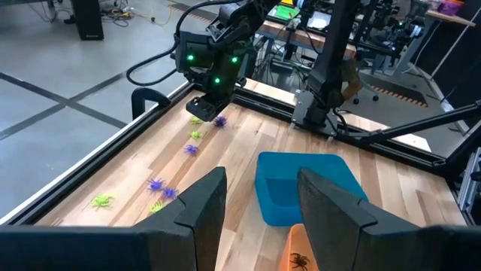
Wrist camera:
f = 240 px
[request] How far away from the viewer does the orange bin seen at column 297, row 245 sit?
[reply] 390 millimeters
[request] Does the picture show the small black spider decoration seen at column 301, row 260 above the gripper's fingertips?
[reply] no
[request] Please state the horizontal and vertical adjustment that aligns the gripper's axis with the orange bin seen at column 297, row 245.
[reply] right: 79 millimeters, down: 241 millimeters
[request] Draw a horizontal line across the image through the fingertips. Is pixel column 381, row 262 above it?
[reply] no
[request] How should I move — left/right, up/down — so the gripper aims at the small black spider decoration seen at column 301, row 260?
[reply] right: 85 millimeters, down: 263 millimeters
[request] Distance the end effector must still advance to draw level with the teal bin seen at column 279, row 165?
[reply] 345 millimeters
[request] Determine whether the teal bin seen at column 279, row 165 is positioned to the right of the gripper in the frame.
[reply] yes
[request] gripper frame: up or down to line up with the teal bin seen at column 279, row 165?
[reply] down
